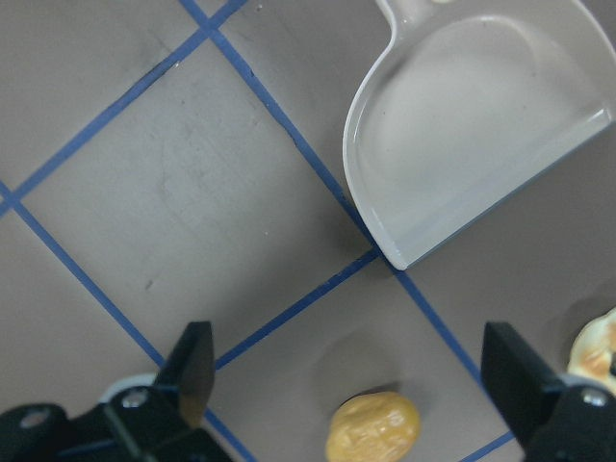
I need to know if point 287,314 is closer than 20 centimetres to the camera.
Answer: no
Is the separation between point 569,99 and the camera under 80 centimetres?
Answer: yes
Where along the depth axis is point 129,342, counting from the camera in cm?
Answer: 42.7
